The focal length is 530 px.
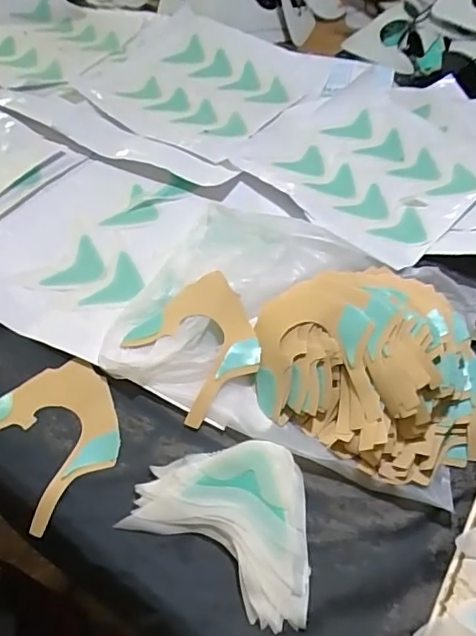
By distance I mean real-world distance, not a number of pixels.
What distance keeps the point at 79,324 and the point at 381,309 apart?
41.0 centimetres

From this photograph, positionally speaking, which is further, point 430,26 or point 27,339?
point 430,26

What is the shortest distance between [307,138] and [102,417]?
0.710 metres

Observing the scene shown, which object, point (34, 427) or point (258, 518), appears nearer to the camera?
point (258, 518)

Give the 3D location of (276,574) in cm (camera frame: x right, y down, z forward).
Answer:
(3.9, 25.9, 53.5)

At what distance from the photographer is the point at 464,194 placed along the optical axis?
3.015 ft

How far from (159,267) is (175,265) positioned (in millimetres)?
26

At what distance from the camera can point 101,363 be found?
0.687 m

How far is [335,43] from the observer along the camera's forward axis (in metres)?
1.274

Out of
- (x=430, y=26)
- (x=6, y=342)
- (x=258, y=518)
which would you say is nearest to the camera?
(x=258, y=518)

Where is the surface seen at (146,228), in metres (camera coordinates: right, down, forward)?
(-0.155, -0.151, 0.892)

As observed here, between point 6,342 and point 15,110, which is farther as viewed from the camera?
point 15,110

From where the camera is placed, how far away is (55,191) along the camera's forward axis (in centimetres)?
93.2

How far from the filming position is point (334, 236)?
817 millimetres

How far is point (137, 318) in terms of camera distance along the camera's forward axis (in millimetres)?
746

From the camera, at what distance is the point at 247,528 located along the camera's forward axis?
0.560 m

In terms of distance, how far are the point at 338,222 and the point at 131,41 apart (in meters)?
0.749

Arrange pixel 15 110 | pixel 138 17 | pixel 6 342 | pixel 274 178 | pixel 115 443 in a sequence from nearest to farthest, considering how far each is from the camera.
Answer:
1. pixel 115 443
2. pixel 6 342
3. pixel 274 178
4. pixel 15 110
5. pixel 138 17

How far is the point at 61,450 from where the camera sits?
629mm

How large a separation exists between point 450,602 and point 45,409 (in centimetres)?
48.7

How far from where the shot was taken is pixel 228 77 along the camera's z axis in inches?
46.60

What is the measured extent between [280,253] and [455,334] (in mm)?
275

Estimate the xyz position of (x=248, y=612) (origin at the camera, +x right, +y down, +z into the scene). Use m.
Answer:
(0.010, 0.290, 0.521)
